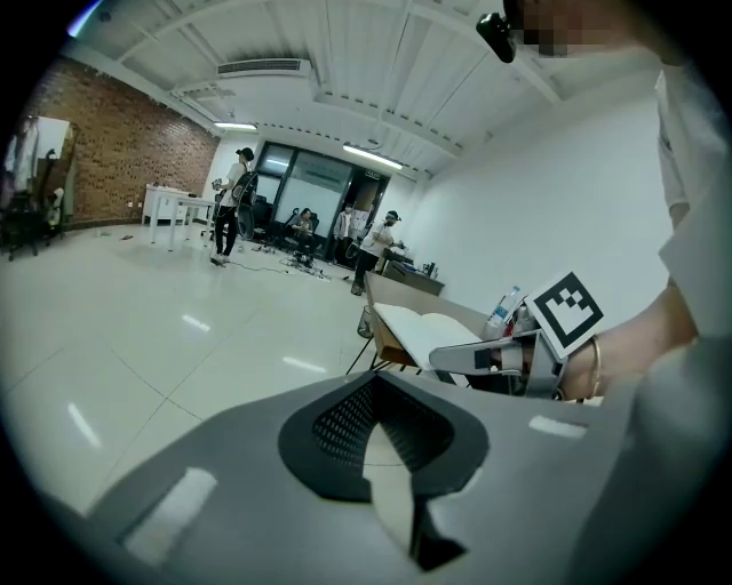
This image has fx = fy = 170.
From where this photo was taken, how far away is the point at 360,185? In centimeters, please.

371.0 centimeters

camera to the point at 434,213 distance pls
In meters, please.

2.588 meters

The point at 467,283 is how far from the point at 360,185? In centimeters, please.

349.1 centimeters

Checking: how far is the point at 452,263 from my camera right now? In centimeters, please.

178.4 centimeters

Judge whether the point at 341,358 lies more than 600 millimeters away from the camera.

Yes

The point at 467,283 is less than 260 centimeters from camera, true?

Yes

